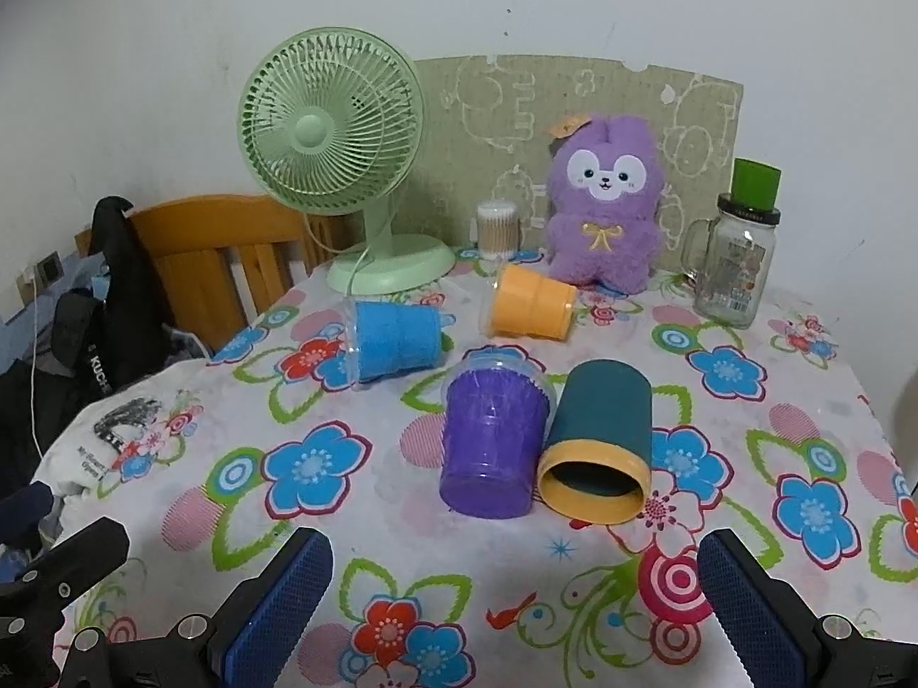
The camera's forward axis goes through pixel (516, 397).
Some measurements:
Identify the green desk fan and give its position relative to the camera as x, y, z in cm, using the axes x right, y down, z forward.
-17.7, -25.0, 35.9
